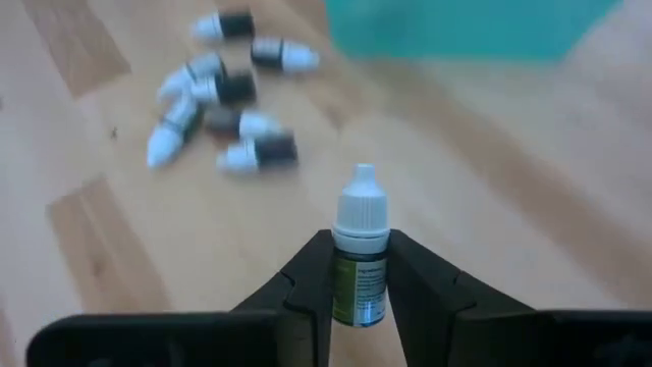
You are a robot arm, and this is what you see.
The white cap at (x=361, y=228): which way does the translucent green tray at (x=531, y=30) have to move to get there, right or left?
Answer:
left
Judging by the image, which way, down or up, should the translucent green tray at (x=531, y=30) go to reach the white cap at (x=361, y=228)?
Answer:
down
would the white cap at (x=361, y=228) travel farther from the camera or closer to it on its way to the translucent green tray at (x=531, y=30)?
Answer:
farther
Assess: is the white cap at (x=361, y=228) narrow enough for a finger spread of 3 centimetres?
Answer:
yes
